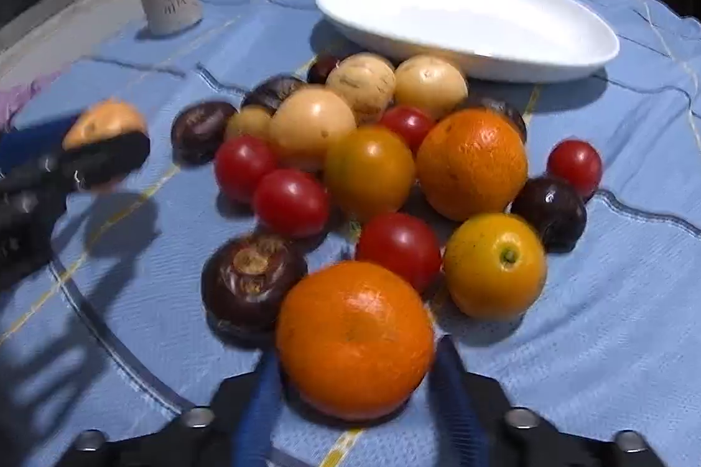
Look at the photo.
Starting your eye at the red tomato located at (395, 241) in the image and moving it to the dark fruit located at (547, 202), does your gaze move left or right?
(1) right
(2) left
(1)
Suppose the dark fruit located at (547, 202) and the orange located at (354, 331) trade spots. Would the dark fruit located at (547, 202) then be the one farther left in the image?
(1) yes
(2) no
(1)
